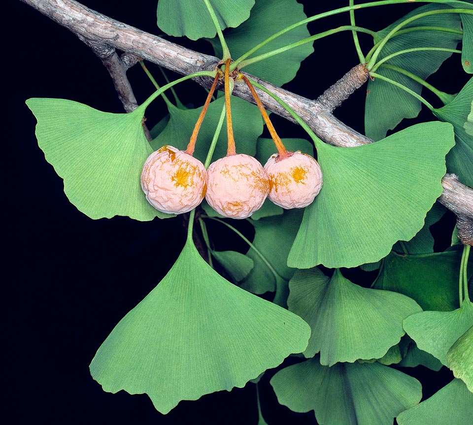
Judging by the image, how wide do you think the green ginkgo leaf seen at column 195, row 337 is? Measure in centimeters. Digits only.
8.7
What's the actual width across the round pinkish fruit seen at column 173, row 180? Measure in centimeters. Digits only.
2.6
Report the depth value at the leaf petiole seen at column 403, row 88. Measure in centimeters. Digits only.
34.5
